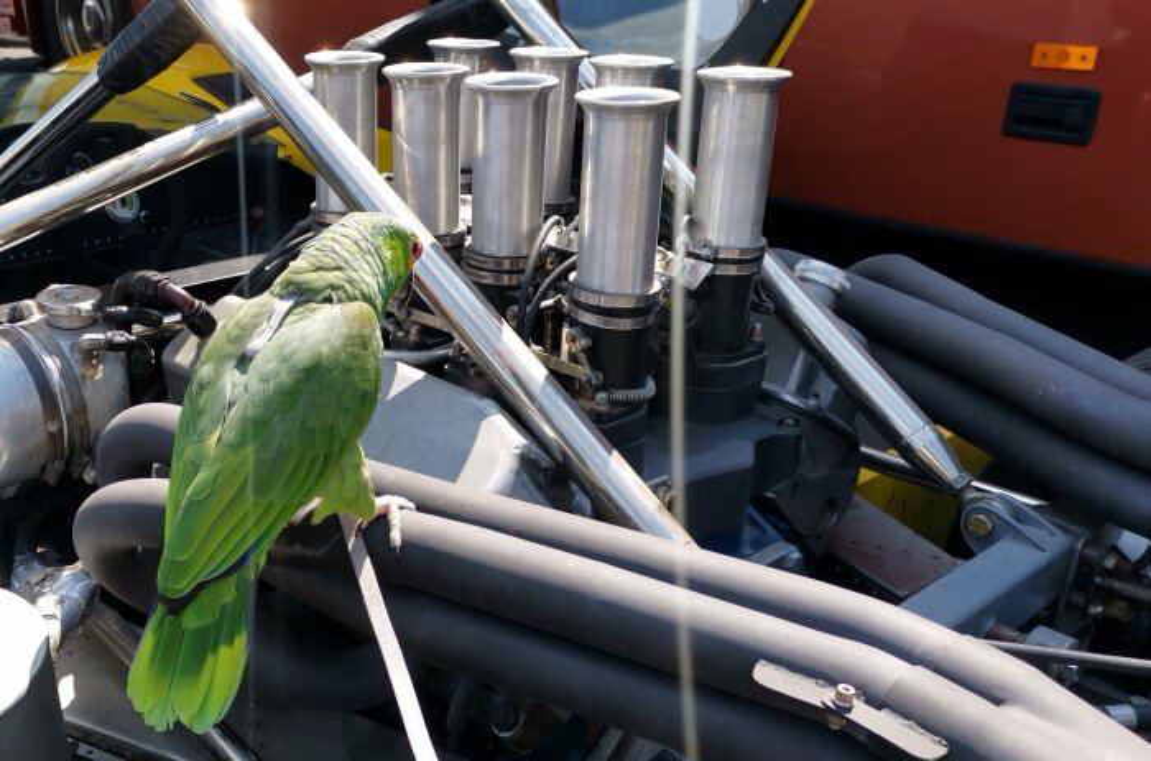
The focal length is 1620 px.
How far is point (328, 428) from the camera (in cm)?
96.9
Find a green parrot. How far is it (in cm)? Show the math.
Pixel: (267, 456)
Endpoints: (153, 727), (370, 214)
Apparent size = √((370 - 153)² + (727 - 214)²) = 557 px
True size ≈ 33.0 cm
Depth = focal length · true size / apparent size = 1620 · 33.0 / 557 = 96.0 cm
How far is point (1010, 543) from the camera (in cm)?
121.2
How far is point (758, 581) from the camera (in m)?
0.93
